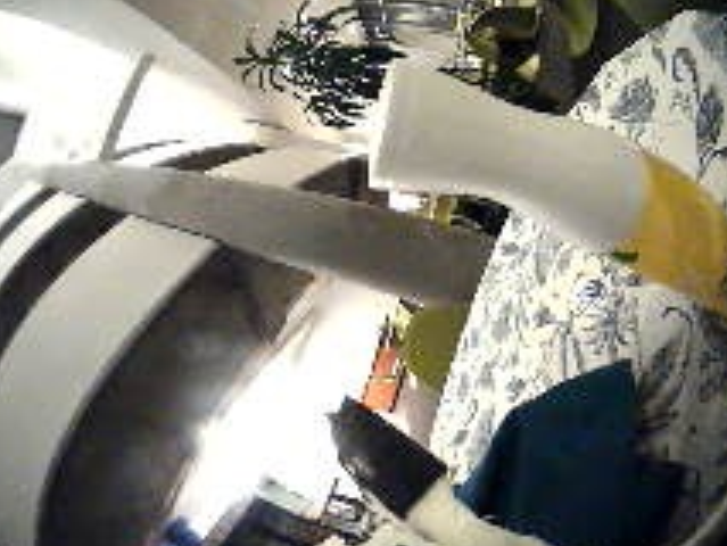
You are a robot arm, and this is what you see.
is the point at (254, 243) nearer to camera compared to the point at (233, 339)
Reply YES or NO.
YES
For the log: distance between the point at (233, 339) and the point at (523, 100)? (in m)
~3.22 m
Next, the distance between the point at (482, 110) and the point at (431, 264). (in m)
~1.72 m
